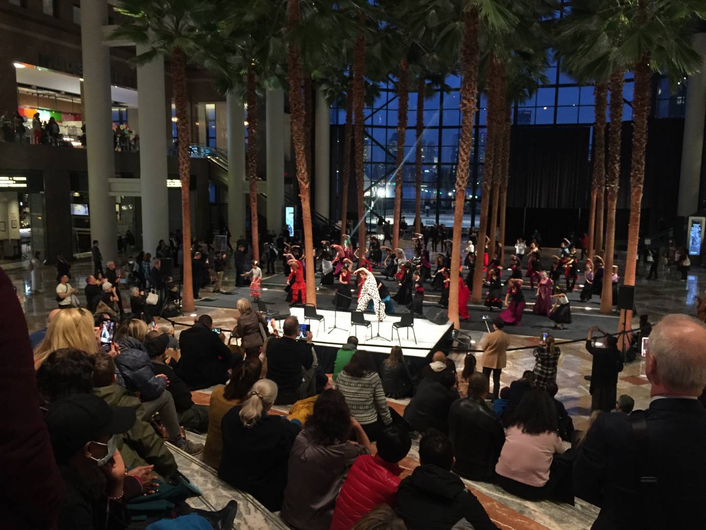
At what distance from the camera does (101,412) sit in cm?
219

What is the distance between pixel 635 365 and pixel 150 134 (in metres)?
17.6

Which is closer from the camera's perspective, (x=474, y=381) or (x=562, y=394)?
(x=474, y=381)

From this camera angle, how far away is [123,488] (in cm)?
308

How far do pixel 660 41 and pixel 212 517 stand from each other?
12807 mm

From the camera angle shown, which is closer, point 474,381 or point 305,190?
point 474,381

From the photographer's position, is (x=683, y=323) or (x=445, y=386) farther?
(x=445, y=386)

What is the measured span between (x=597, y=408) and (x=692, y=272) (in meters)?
20.7

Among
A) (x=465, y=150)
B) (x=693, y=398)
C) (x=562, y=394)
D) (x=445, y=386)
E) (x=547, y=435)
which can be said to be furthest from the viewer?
(x=465, y=150)

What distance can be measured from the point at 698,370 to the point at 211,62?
15853 mm

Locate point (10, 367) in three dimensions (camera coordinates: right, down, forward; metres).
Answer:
(-0.72, 0.22, 1.23)

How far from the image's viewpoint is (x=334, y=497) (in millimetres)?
4324

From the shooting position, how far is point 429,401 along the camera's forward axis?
668 centimetres

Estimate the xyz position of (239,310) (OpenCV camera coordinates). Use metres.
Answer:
(-1.85, 0.75, 9.54)

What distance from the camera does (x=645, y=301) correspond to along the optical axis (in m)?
19.1

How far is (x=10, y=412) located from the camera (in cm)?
122

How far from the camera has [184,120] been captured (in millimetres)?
15344

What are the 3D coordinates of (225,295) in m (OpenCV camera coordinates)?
(-4.19, 0.99, 19.12)

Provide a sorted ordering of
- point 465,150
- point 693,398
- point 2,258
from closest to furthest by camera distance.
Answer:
point 693,398, point 465,150, point 2,258

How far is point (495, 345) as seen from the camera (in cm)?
987

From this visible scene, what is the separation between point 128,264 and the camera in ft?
66.7

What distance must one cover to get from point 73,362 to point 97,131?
21411 millimetres

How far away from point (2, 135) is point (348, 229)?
2062 cm
